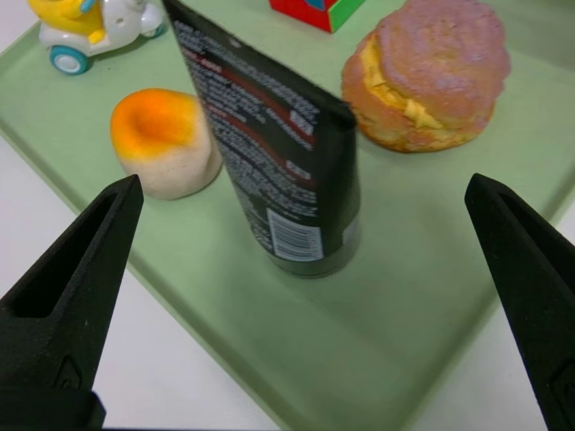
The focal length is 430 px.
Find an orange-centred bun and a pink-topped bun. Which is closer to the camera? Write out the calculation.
Orange-centred bun: at (161, 141), depth ≈ 22.3 cm
Pink-topped bun: at (426, 73), depth ≈ 18.1 cm
Comparison: 18.1 < 22.3
Answer: pink-topped bun
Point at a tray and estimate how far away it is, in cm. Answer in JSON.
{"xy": [367, 335], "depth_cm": 18.7}
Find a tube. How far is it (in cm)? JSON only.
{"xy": [282, 164], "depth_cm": 12.3}
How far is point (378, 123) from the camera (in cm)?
20.5
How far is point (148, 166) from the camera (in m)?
0.217
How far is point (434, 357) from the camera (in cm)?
17.6
